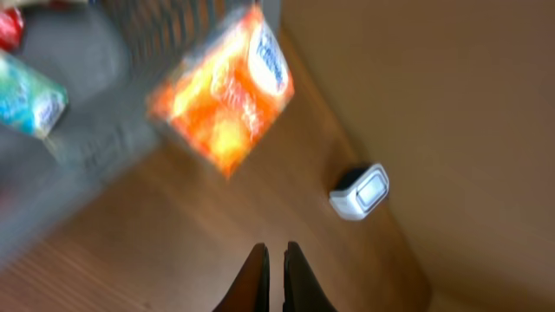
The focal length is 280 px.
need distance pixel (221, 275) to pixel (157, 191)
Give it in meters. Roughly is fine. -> 0.19 m.
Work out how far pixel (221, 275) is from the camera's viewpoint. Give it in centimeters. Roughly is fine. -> 49 cm.
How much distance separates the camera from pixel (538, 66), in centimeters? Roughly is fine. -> 37 cm.
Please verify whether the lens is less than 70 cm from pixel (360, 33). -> Yes.
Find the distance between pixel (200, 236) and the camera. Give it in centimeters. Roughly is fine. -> 47 cm.
